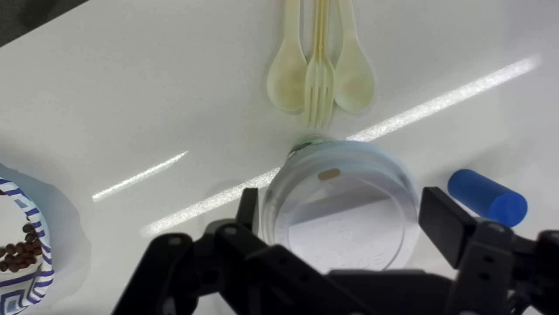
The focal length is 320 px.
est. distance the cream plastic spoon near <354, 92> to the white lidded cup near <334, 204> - 133 mm.
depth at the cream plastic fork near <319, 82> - 257 mm.
